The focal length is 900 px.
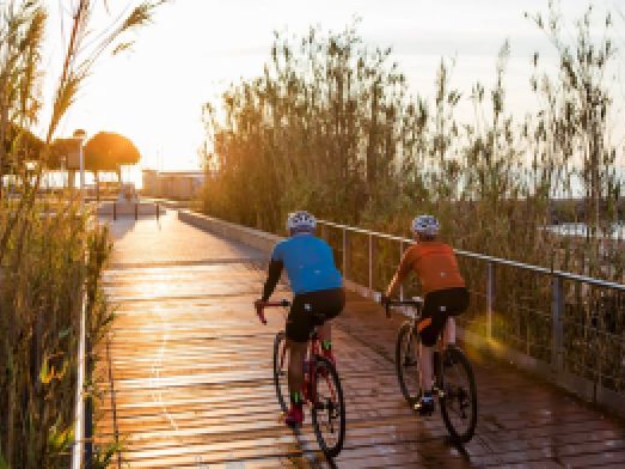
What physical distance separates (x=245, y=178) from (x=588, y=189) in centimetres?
1604

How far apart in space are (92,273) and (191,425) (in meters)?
3.11

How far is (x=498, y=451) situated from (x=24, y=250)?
3243 mm

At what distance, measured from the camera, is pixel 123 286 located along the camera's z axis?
14108 millimetres

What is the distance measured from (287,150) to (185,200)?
1315 inches

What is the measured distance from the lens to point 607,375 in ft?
23.4

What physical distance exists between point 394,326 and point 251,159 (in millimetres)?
12315

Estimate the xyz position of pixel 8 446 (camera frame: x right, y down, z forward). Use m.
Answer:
(-1.16, 0.81, 3.45)

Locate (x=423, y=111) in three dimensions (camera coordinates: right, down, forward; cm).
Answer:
(151, -166, 1216)

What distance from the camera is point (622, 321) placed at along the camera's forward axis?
731cm

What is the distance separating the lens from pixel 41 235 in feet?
21.7

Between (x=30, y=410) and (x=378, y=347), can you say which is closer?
(x=30, y=410)

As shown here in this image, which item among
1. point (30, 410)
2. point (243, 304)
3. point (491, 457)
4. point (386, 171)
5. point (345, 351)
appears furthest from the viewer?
point (386, 171)

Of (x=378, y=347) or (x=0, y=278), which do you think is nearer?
(x=0, y=278)

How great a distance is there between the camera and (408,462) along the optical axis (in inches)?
222

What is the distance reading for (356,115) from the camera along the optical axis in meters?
15.7

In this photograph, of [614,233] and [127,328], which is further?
[127,328]

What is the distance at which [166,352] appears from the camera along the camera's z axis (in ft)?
30.0

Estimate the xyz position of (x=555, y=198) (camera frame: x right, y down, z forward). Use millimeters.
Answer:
(2258, -339, 8337)

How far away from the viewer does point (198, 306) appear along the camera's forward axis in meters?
12.0

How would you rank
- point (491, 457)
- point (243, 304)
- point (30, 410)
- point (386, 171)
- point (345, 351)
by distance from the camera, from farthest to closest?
point (386, 171)
point (243, 304)
point (345, 351)
point (491, 457)
point (30, 410)

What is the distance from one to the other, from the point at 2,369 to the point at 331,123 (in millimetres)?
12438

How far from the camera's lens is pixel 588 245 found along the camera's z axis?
756cm
